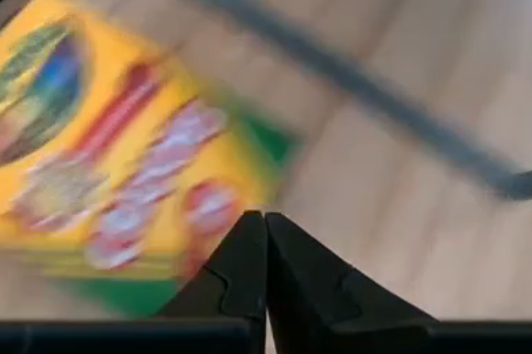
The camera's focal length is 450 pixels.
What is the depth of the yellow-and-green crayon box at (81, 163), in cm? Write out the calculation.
Real size ≈ 7.3 cm
Edges: (18, 256), (159, 50)
Apparent size = √((159 - 18)² + (256 - 50)²) = 250 px
Distance from the camera = focal length · real size / apparent size = 450 · 7.3 / 250 = 13.1 cm
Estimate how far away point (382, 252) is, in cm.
16.3
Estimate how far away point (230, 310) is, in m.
0.061
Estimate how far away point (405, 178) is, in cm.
17.7
